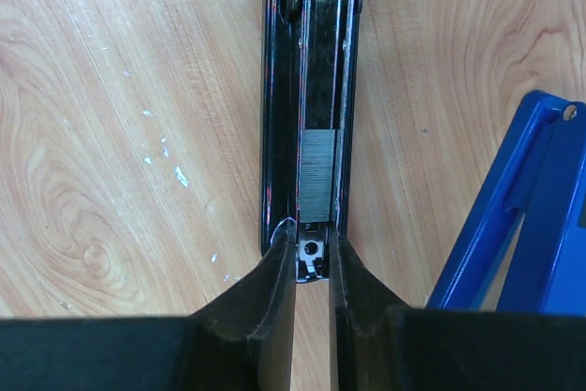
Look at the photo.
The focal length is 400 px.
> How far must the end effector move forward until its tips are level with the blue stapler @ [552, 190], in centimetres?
I'd say 1.6 centimetres.
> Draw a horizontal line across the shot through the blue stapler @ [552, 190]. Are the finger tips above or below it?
The finger tips appear below the blue stapler @ [552, 190] in the shot.
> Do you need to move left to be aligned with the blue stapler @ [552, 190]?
No
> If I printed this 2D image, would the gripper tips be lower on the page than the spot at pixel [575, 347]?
No.
